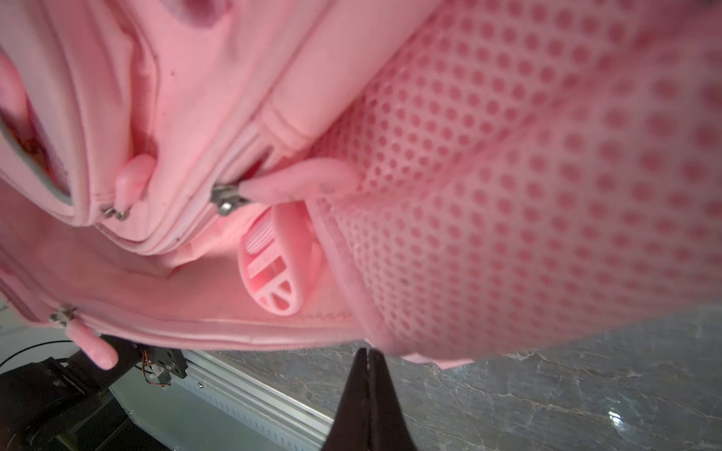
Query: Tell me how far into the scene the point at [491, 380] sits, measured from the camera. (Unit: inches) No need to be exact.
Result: 7 inches
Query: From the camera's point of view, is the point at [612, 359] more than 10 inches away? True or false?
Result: false
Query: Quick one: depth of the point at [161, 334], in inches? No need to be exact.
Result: 5 inches
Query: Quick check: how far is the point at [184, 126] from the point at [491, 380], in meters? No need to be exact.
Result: 0.22 meters
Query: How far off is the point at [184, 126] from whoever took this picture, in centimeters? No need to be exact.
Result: 8 centimeters
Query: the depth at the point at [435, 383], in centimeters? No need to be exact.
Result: 20 centimeters
